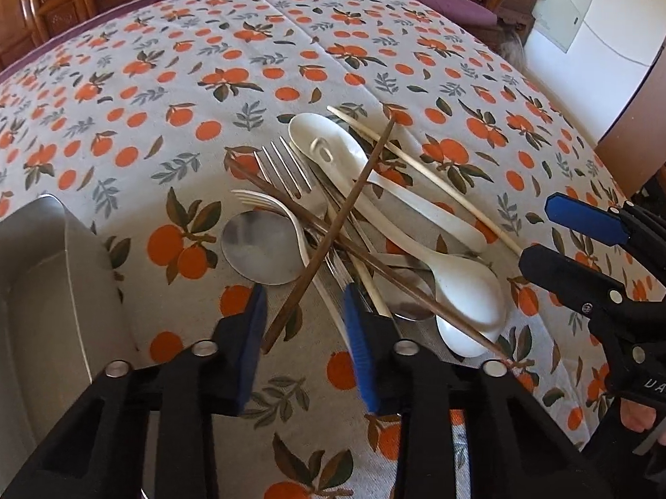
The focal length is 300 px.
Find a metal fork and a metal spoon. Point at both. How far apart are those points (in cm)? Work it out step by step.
Metal fork: pixel (310, 201), depth ≈ 18.5 cm
Metal spoon: pixel (259, 247), depth ≈ 17.0 cm
Gap across the image ≈ 4.0 cm
Depth gap = 18.5 − 17.0 = 1.5 cm
Total distance = √(gap across the image² + depth gap²) = √(4.0² + 1.5²) = 4.3 cm
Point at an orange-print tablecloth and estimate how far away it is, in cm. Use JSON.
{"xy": [191, 48], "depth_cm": 29.0}
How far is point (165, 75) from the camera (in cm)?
26.1
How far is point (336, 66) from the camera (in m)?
0.27
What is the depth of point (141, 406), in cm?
6.0
